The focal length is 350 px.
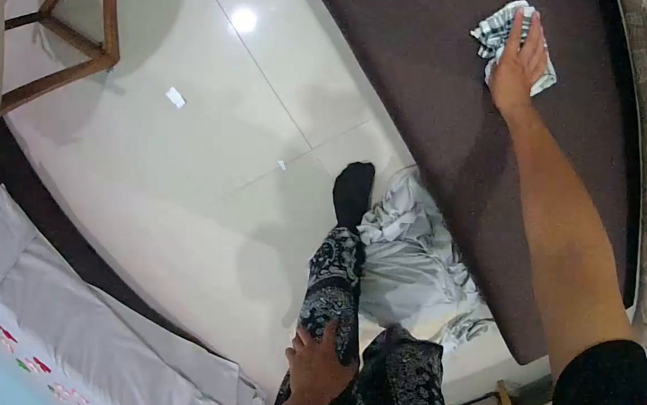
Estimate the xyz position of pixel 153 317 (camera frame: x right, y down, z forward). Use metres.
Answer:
(-0.740, 0.508, 1.318)

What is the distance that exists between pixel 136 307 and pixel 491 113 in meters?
1.430

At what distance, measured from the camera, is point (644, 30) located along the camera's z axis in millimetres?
305

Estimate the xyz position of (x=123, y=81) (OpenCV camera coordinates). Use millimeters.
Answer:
(-576, -320, 820)

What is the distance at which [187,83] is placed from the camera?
2.705 ft

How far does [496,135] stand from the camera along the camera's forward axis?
1.726 ft

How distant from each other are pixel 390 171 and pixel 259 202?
0.390 meters

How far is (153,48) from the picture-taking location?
77.7 centimetres

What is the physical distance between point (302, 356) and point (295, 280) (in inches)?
26.22

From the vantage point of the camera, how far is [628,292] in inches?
29.66

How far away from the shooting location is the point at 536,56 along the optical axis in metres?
0.433

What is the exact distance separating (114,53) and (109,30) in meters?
0.069

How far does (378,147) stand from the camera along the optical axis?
0.880 metres

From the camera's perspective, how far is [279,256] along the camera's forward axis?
3.679 ft

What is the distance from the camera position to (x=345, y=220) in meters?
0.994

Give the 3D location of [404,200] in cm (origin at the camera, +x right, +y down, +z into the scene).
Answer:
(20.5, -0.4, 86.6)
